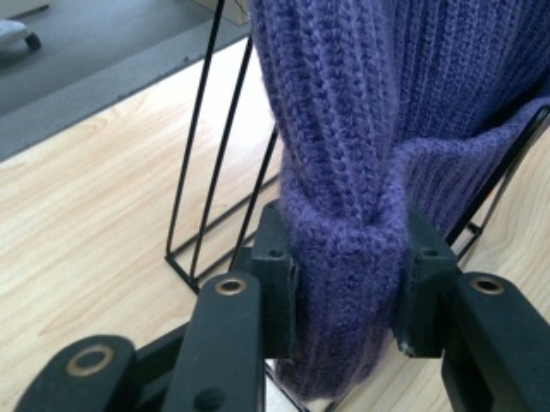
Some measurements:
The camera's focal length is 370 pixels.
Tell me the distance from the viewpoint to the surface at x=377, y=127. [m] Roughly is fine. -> 0.07 m.
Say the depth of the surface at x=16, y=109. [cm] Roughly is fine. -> 132 cm.
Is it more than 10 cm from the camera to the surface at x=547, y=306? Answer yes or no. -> Yes.
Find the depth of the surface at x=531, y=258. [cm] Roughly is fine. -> 27 cm.
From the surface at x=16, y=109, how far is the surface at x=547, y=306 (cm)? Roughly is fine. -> 157 cm.
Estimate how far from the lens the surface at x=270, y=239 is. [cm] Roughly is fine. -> 8 cm.
